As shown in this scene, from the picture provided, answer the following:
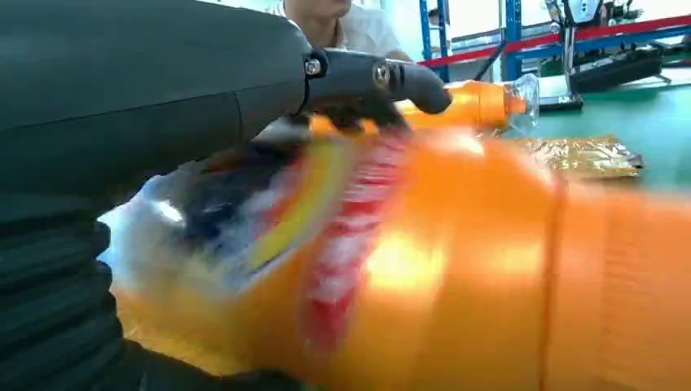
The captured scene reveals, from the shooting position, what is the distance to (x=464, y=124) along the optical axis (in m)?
0.404

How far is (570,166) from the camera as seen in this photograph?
11.46 inches

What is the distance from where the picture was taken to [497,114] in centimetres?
39.4
